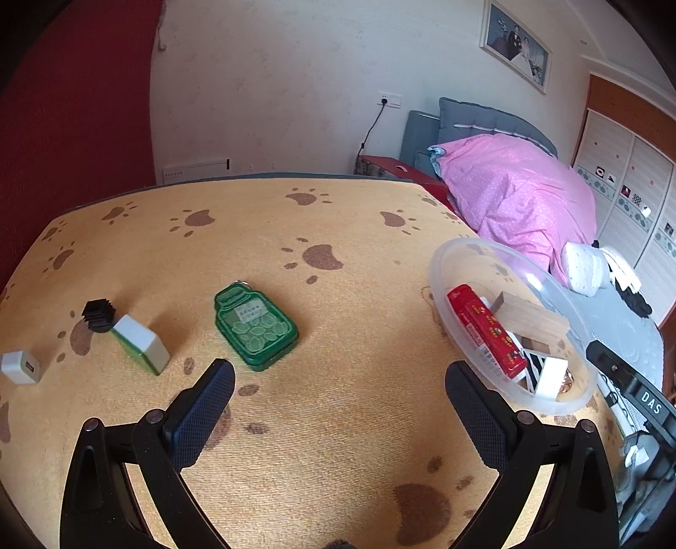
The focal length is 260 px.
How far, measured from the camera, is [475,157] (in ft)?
3.945

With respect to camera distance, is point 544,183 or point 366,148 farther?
point 366,148

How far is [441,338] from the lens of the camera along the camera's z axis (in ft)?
0.682

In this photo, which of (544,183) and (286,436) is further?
(544,183)

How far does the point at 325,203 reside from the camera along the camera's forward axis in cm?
35.2

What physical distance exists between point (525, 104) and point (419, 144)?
4.686 feet

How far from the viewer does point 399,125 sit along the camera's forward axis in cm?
143.7

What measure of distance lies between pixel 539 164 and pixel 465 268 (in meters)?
1.377

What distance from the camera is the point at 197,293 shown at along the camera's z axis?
0.201m

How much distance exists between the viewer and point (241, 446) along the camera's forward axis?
0.123 m

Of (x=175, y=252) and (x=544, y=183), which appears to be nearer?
(x=175, y=252)

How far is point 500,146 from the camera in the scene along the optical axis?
1.165 m

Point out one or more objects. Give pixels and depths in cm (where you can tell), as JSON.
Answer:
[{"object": "green jar-shaped tin", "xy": [253, 325], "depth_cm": 16.6}, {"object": "white box", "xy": [549, 373], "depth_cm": 14.5}, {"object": "red tube", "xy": [486, 331], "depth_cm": 17.7}, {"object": "clear plastic bowl", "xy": [439, 270]}, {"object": "green-and-white block", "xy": [142, 343], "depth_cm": 12.7}, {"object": "wooden block", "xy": [532, 319], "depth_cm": 18.6}]

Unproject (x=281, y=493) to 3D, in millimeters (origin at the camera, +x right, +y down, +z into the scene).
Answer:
(-31, 113, 107)

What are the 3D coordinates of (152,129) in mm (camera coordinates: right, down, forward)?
(-1019, -864, 952)

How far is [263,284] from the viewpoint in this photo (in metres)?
0.221

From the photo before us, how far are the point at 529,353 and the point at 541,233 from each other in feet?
3.249

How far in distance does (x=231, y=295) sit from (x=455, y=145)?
1.626m
